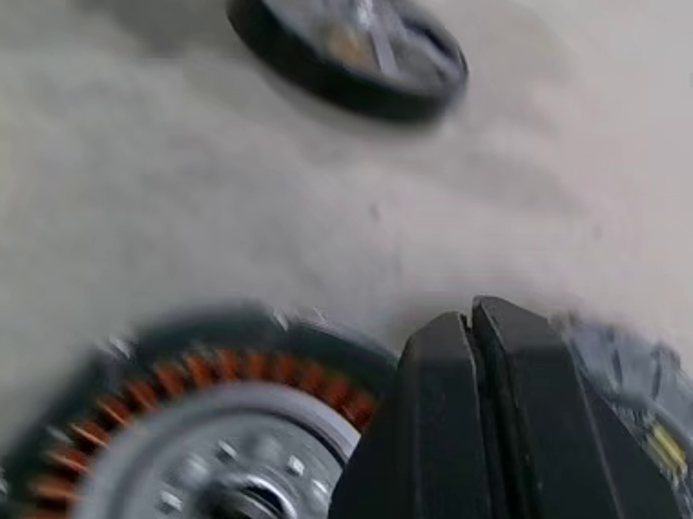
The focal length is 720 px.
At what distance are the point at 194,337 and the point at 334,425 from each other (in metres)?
0.04

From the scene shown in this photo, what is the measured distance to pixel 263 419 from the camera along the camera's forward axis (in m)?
0.15

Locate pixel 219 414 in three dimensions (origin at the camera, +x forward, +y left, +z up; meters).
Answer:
(0.151, 0.026, -0.032)

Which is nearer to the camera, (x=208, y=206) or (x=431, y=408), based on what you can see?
(x=431, y=408)

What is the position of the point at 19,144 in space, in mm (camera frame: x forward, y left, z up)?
(217, 95, 33)

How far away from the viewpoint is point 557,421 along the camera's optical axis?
66 millimetres

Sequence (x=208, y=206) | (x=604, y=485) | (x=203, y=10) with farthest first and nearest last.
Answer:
1. (x=203, y=10)
2. (x=208, y=206)
3. (x=604, y=485)

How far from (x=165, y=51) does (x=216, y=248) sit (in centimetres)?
8.4

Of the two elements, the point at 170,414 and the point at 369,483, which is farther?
the point at 170,414

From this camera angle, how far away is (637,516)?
0.197 ft

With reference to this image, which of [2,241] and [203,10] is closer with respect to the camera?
[2,241]

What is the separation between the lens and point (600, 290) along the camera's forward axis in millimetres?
214

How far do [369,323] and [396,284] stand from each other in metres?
0.02

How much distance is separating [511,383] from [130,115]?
18.8cm

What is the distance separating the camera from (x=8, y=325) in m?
0.18

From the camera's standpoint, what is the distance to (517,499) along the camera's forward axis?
0.06 m

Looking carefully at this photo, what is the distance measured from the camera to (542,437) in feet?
0.21

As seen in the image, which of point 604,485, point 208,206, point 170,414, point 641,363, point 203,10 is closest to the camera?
point 604,485

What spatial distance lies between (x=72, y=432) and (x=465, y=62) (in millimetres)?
185

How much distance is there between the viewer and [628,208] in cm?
23.9

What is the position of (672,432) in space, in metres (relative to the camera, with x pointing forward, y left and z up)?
(0.171, -0.080, -0.043)

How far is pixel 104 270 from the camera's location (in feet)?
0.64
